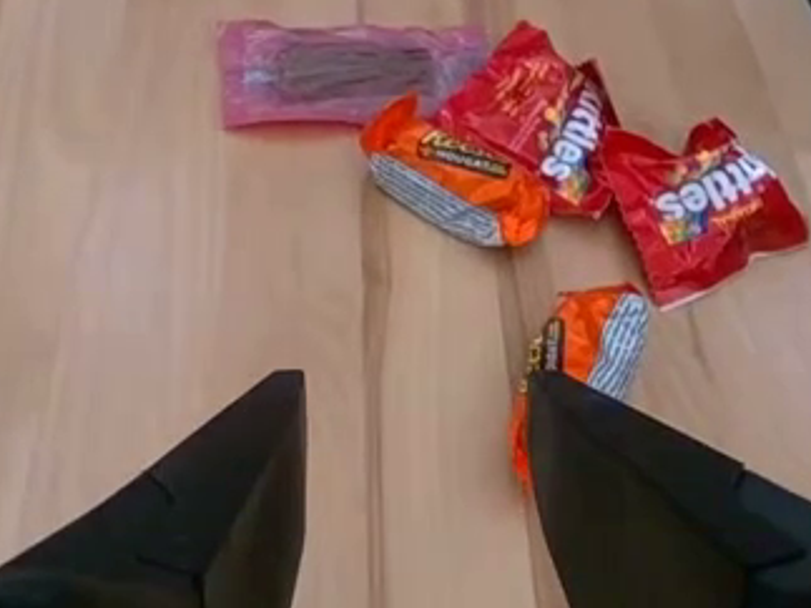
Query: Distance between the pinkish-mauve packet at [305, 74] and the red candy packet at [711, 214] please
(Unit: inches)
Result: Roughly 6.4 inches
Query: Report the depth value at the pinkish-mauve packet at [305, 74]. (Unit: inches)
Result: Roughly 12.5 inches
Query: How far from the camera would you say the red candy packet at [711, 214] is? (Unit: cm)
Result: Roughly 29.5 centimeters
